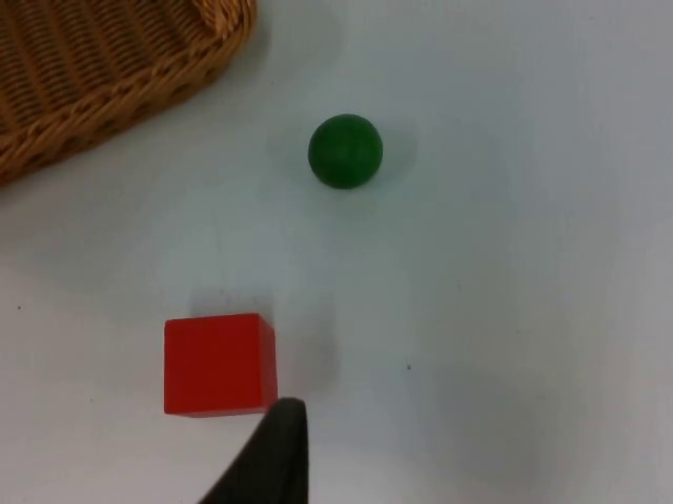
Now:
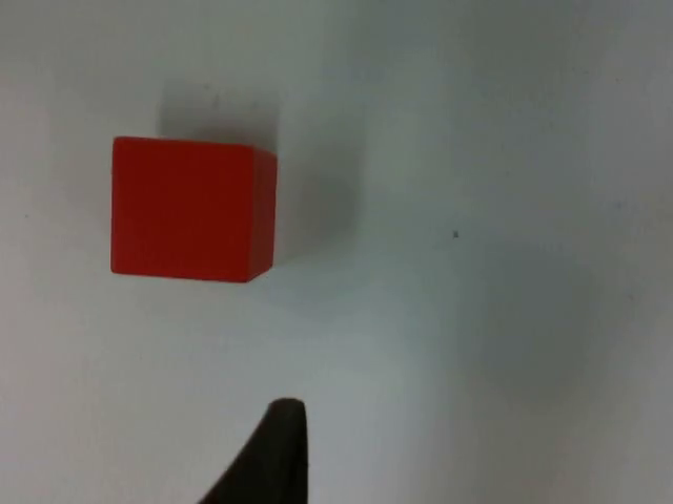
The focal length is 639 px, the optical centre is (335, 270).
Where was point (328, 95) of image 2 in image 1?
[306, 284]
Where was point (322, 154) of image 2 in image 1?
[306, 324]
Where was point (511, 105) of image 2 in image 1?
[430, 275]
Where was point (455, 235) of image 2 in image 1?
[408, 368]
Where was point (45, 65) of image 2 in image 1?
[109, 292]
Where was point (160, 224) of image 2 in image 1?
[198, 373]
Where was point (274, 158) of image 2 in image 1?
[273, 330]
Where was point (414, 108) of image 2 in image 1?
[365, 285]
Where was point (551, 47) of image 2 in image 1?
[448, 237]
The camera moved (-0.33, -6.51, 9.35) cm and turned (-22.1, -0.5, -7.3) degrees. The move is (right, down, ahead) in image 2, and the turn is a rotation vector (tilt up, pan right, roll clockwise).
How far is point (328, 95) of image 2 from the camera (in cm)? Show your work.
Same point in image 1: (306, 284)
Lens distortion: small
Without the rotation = (306, 284) rotated by (22.1, 0.5, 7.3) degrees = (325, 24)
Shift in y = 24 - 95 = -71 px
Pixels from centre = 24 - 270 = -246 px
Depth = (focal length * move down - pixels from centre * move ahead) / shift = (639 * (-6.51) - (-246) * 9.35) / (-71) = (-4159.89 - (-2300.1)) / (-71) = -1859.79 / (-71) = 26.2 cm
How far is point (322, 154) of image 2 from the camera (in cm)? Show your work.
Same point in image 1: (306, 324)
Lens distortion: small
Without the rotation = (306, 324) rotated by (22.1, 0.5, 7.3) degrees = (320, 68)
Shift in y = 68 - 154 = -86 px
Pixels from centre = 68 - 270 = -202 px
Depth = (focal length * move down - pixels from centre * move ahead) / shift = (639 * (-6.51) - (-202) * 9.35) / (-86) = (-4159.89 - (-1888.7)) / (-86) = -2271.19 / (-86) = 26.4 cm
